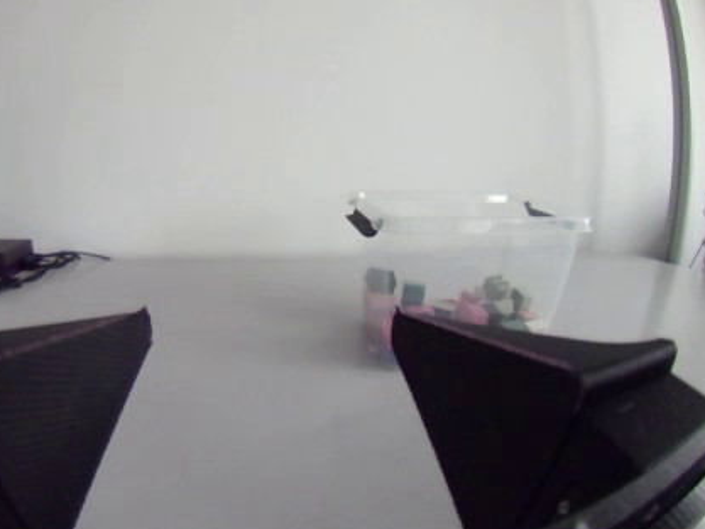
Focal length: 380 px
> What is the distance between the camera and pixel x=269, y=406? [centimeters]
35.3 centimeters
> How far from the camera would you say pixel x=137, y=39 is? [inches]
23.3 inches
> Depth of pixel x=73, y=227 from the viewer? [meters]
0.681 meters
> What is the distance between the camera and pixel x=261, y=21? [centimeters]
64.4 centimeters
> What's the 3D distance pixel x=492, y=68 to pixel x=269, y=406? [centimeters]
85.0 centimeters
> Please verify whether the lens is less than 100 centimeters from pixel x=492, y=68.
yes
